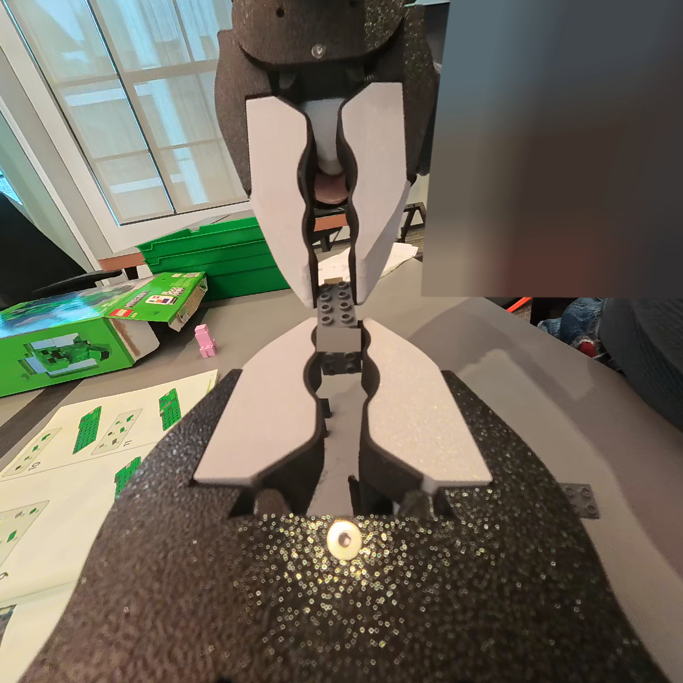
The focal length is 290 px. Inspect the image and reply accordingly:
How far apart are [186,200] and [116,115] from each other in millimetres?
992

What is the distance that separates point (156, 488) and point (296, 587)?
0.037 meters

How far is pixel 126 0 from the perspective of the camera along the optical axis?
280.6 cm

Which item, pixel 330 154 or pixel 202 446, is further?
pixel 330 154

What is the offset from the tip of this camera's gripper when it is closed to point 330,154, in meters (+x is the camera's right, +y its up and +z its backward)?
(-0.006, 0.092, -0.011)

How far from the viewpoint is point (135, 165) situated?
134.19 inches

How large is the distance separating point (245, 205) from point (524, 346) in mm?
4147

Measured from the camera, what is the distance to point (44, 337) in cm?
35.1

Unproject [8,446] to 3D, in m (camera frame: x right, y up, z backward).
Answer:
(-0.332, -0.105, -0.286)

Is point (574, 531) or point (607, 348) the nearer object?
point (574, 531)

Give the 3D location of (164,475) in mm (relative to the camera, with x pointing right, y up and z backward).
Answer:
(-39, -30, -64)

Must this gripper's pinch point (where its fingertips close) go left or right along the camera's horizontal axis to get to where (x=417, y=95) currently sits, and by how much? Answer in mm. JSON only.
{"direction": "right", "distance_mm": 32}

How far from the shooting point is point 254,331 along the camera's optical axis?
0.433 metres

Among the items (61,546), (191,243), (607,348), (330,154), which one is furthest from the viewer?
(191,243)

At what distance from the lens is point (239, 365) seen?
35.2 cm

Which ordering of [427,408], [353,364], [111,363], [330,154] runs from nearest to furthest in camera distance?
1. [427,408]
2. [353,364]
3. [330,154]
4. [111,363]

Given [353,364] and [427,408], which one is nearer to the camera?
[427,408]

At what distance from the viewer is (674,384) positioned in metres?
0.186

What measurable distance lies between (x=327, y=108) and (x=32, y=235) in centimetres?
162.3

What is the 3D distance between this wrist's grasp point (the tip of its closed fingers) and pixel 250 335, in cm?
30.6

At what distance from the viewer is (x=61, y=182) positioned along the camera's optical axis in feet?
10.369

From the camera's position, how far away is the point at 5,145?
9.344 ft

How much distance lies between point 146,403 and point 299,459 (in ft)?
1.043

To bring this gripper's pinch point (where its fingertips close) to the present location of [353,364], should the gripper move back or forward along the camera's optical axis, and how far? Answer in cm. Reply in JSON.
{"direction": "back", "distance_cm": 3.2}

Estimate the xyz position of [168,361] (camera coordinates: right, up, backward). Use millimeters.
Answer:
(-235, -27, -391)

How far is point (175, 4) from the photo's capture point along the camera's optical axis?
2876 mm

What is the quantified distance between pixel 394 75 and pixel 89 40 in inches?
187.65
